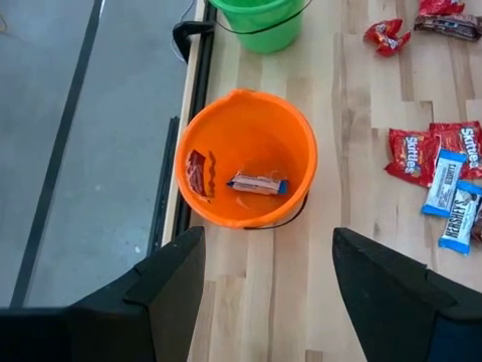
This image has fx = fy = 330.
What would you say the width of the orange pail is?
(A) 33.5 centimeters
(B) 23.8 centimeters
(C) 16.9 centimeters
(C) 16.9 centimeters
